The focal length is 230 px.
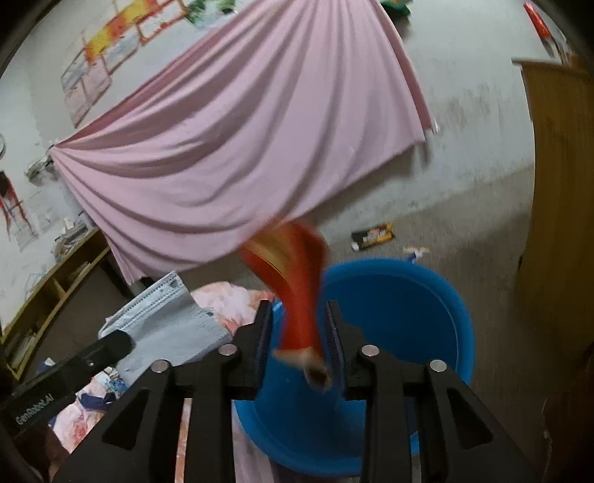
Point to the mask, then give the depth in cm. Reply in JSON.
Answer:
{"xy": [167, 320], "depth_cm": 13.5}

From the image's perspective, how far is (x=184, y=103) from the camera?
0.751 meters

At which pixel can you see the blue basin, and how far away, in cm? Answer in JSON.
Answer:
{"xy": [408, 297], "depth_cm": 26.0}

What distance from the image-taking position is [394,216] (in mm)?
1121

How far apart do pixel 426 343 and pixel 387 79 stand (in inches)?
37.92

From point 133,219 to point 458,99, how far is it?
1799 millimetres

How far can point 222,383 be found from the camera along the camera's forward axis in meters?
0.061

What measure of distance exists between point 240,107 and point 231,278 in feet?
3.011

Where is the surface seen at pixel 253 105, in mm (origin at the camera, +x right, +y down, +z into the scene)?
(-168, -582, 797)

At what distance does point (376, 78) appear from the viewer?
2.307ft

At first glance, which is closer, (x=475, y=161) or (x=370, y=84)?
(x=370, y=84)

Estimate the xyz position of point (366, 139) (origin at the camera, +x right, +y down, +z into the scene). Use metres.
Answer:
(0.301, -0.453, 0.844)

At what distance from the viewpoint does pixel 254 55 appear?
678mm

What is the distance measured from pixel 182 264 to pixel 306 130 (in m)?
0.871

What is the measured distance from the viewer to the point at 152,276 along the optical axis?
1.146 metres

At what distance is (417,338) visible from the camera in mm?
259

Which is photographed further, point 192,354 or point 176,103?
point 176,103

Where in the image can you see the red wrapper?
(301, 282)

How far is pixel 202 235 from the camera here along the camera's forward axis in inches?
40.33
